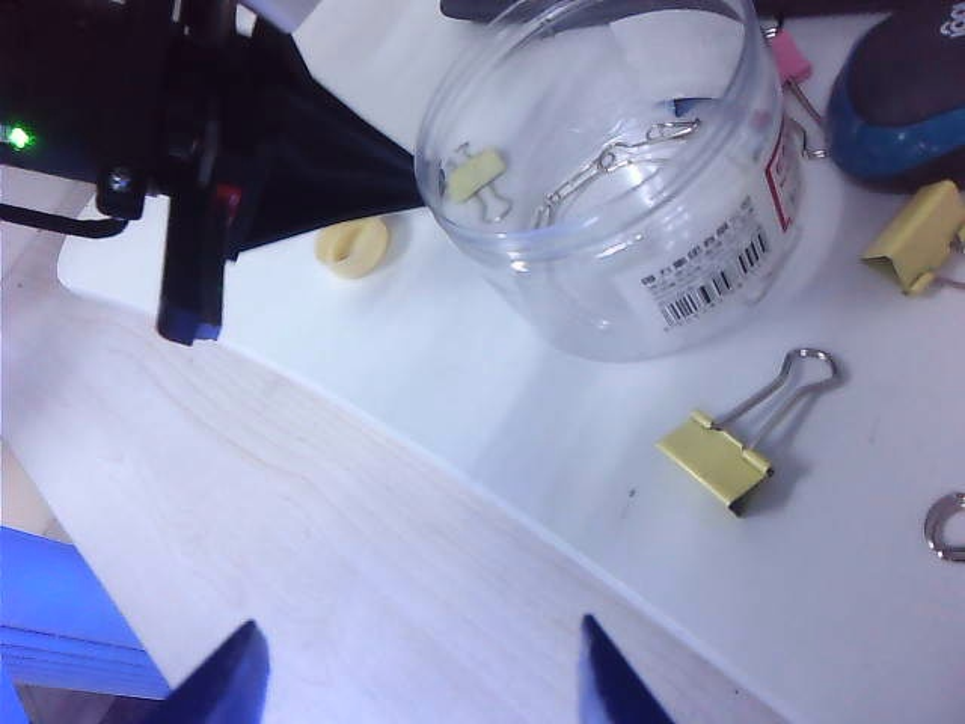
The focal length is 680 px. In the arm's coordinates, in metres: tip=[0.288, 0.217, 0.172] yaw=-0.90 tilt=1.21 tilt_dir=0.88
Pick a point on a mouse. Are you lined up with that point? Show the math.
Mouse: at (909, 94)
Going straight down, the gripper lands at: (652, 721)
Gap right in the image ≈ 0.095 m
Gap up in the image ≈ 0.128 m
Image right, in the arm's axes = (cos(yaw), sin(yaw)) = (cos(-0.90), sin(-0.90)) = (0.622, -0.783)
Image up, in the arm's axes = (-sin(yaw), cos(yaw)) = (0.783, 0.622)
Move = gap right · image right + gap up · image up = 0.095 · (0.622, -0.783) + 0.128 · (0.783, 0.622) = (0.159, 0.005) m
Target = tip + move = (0.288, 0.217) + (0.159, 0.005) = (0.447, 0.222) m
Length of the move = √(0.159² + 0.005²) = 0.159 m
Lined up (within 0.02 m)? 0.159 ≥ 0.02, so no
